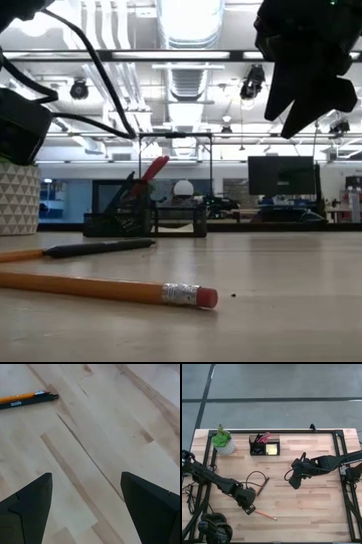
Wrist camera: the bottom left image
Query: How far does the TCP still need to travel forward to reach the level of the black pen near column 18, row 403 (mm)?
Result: About 185 mm
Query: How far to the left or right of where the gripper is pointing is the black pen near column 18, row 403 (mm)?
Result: Left by 104 mm
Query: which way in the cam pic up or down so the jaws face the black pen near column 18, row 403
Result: Up
